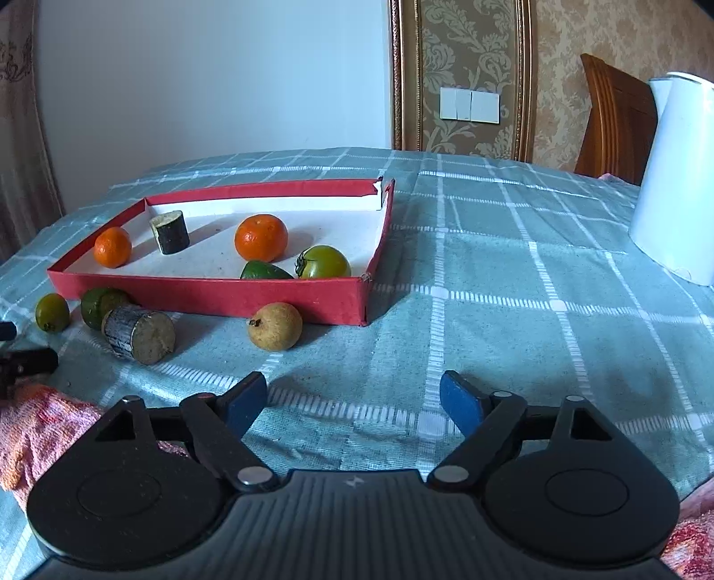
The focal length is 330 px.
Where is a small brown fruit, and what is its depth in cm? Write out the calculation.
Pixel: (275, 326)
Edge pixels: (247, 327), (302, 327)
Size in pixels = 302 - 247 = 55 px
Actual size ≈ 3.1 cm
Distance = focal length × actual size / size in pixels = 330 × 3.1 / 55 = 18.6 cm
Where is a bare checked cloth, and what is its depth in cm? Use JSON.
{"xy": [491, 277], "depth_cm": 24.2}
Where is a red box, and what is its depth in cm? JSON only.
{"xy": [214, 297], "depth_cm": 19.8}
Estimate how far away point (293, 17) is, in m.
0.659
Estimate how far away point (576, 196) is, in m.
0.414
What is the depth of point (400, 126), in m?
0.780
